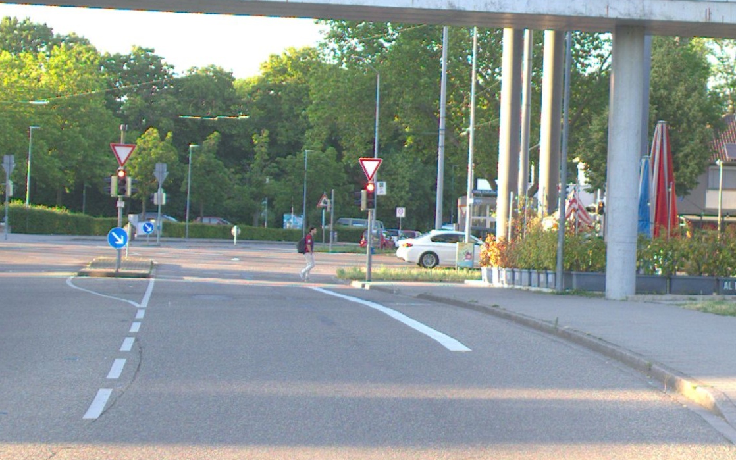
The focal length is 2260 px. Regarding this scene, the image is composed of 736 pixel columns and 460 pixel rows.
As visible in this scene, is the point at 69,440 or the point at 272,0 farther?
the point at 272,0

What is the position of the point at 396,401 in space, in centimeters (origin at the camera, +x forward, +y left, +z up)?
(1873, -24, -142)

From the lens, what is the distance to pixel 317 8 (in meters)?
45.0

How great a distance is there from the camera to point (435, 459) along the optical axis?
47.0ft

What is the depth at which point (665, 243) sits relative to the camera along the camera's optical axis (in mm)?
50773

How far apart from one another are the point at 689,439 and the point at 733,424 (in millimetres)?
1292

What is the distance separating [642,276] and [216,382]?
2579cm

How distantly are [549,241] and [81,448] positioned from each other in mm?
42845

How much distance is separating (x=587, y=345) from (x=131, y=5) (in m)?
20.9

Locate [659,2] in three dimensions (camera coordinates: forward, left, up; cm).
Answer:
(4399, -570, 441)

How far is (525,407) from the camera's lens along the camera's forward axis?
18.3 metres

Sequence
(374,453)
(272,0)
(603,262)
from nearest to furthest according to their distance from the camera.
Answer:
(374,453) → (272,0) → (603,262)

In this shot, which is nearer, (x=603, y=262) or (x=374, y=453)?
(x=374, y=453)

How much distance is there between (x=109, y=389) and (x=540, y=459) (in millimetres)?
6306

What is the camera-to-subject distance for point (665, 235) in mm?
50967

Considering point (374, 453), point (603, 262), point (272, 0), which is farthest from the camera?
point (603, 262)

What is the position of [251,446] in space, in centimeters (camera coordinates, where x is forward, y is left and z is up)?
(1497, 77, -143)

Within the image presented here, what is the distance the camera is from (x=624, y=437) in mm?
15898

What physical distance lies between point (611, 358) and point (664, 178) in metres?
28.1

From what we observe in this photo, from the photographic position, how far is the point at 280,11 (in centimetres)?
4655

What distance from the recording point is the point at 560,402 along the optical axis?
18.8m

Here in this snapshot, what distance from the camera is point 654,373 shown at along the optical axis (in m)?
22.6
